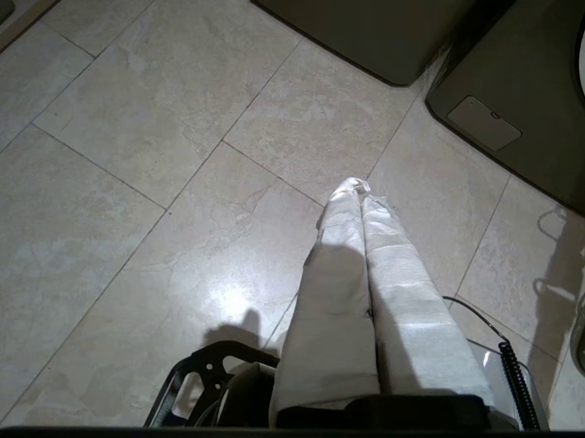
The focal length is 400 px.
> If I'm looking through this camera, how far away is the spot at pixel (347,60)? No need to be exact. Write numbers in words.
One hundred six centimetres
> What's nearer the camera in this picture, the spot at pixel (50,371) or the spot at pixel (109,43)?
The spot at pixel (50,371)
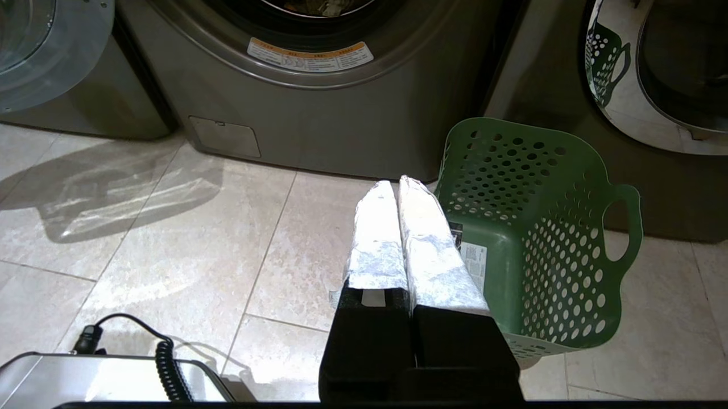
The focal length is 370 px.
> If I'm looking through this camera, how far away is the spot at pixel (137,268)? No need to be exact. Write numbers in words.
Eighty-two centimetres
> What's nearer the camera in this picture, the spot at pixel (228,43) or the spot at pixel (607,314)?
The spot at pixel (607,314)
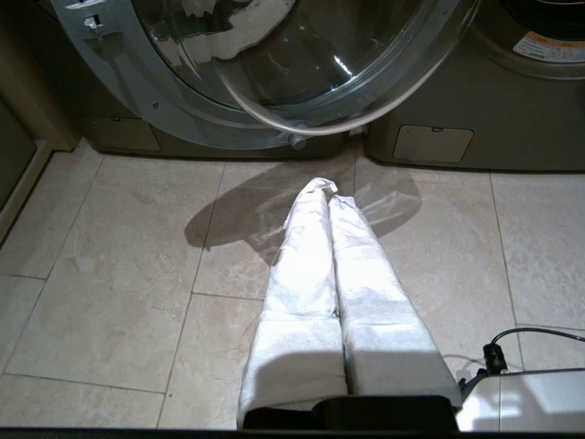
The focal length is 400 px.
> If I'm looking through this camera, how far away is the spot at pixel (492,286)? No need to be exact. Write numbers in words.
Eighty-four centimetres
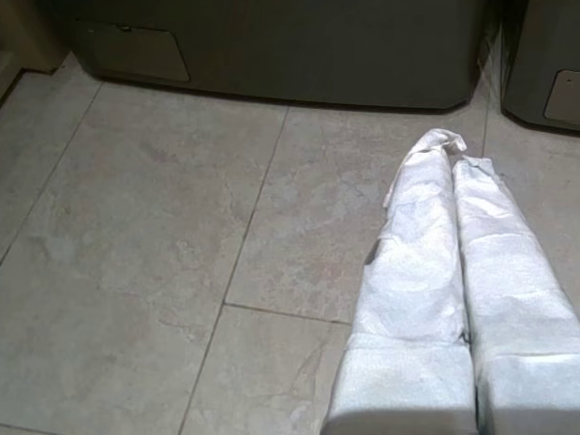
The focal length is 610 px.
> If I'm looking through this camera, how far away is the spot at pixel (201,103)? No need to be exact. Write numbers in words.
One hundred eleven centimetres
